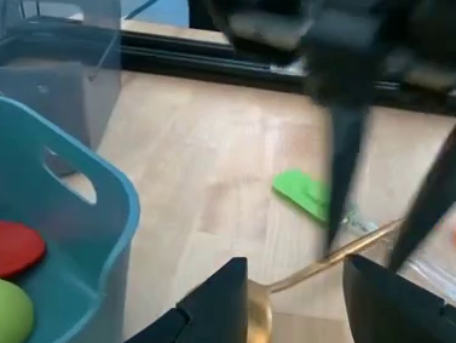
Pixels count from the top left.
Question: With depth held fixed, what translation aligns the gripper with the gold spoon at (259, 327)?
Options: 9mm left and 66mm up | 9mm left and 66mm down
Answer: 9mm left and 66mm down

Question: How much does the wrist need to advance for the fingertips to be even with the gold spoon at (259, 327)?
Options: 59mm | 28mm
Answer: 59mm

